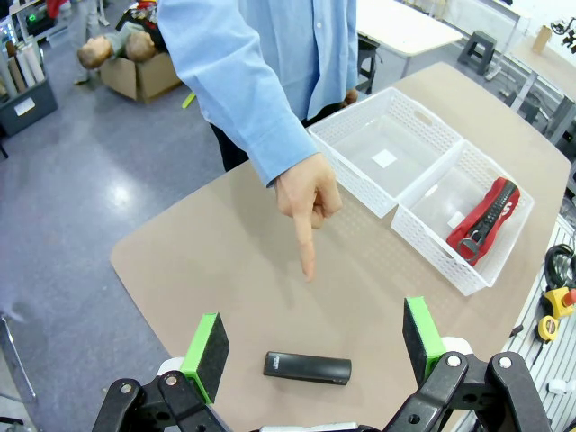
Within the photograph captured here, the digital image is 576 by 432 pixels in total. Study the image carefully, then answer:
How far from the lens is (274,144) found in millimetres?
392

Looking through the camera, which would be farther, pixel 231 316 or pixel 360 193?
pixel 360 193

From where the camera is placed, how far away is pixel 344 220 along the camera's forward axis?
582 millimetres

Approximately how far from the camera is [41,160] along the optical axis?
1.750 meters

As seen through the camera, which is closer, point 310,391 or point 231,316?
point 310,391

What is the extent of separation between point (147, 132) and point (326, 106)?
1.526 metres

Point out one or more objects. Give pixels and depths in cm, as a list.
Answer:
- small white label [384,159]: 67.7 cm

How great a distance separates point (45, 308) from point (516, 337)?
1.862 m

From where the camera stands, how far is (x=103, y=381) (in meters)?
1.125

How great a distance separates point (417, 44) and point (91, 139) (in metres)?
1.995

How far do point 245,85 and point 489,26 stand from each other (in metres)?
4.513

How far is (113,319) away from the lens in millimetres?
1285

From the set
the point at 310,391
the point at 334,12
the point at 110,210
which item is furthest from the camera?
the point at 110,210

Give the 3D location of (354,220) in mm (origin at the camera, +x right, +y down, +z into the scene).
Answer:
(118, -2, 583)

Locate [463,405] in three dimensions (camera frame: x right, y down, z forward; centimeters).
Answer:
(5.8, 6.2, 8.7)

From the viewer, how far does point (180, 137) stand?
1911mm

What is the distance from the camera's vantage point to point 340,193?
0.615 meters

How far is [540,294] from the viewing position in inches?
27.09
